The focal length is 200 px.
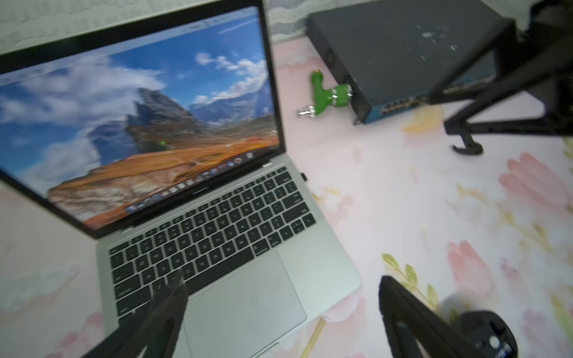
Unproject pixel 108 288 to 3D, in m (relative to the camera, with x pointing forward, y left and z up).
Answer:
(0.258, 0.224, -0.138)

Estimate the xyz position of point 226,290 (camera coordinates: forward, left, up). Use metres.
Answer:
(0.259, 0.072, -0.141)

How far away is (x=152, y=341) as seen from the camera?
7.6 centimetres

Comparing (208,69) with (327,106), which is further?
(327,106)

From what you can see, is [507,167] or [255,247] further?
[507,167]

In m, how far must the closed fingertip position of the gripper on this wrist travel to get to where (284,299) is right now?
0.189

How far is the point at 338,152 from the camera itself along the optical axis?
1.174ft

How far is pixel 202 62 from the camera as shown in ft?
0.694

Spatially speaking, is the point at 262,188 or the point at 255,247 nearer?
the point at 255,247

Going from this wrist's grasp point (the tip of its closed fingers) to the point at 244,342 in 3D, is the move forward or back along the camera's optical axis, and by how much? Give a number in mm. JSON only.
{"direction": "forward", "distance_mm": 143}

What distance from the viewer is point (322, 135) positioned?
373 millimetres

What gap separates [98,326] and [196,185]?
0.194 meters

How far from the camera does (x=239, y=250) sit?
280 millimetres

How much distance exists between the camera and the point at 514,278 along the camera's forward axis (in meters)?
0.277

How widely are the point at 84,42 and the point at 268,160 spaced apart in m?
0.235

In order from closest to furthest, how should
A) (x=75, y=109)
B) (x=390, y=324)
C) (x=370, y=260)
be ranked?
1. (x=390, y=324)
2. (x=75, y=109)
3. (x=370, y=260)

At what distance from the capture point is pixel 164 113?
22.4 cm

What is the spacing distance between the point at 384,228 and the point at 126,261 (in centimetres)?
36.7

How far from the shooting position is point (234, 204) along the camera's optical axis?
1.006 feet

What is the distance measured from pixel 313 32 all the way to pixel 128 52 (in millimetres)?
408

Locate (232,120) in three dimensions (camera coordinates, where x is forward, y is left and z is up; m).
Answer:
(0.265, 0.066, 0.066)

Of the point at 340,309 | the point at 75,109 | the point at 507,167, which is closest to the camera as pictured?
the point at 75,109

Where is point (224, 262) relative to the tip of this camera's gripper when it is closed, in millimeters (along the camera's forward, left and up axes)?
(178, 78, -62)

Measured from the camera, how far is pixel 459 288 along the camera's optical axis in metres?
0.270

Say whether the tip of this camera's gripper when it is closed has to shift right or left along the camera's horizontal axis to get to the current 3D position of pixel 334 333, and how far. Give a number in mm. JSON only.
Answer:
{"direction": "right", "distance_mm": 63}

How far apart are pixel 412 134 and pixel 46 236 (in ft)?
2.017

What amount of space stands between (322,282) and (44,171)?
33.2 cm
